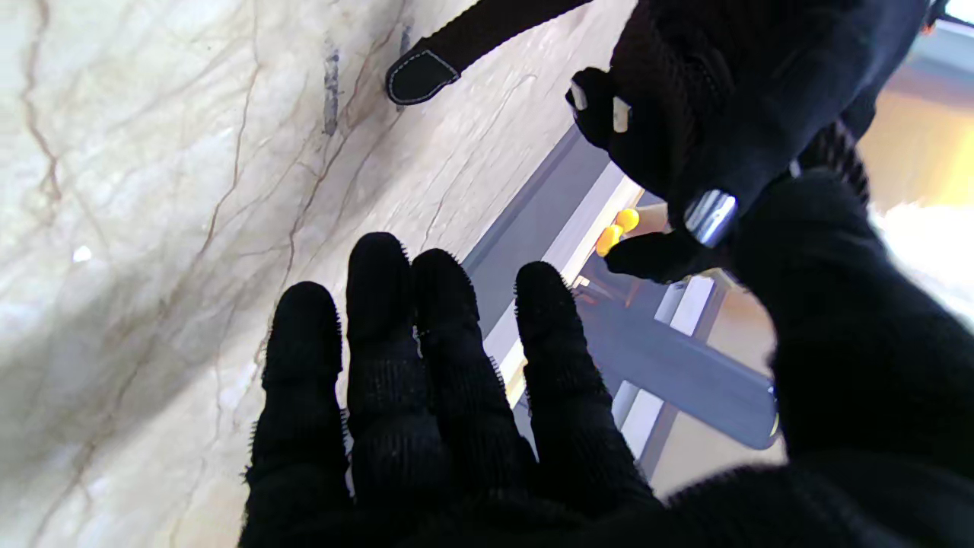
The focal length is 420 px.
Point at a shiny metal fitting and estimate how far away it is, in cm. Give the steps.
Position in the image: (708, 218)
Edge pixels: (695, 238), (724, 192)
Apparent size = sqrt((724 - 695)^2 + (238 - 192)^2) = 54 px
True size ≈ 1.6 cm
Distance from the camera = focal length * true size / apparent size = 420 * 1.6 / 54 = 12.4 cm
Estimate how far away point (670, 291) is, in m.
0.508
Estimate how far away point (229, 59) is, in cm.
14.4
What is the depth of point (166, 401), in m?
0.207
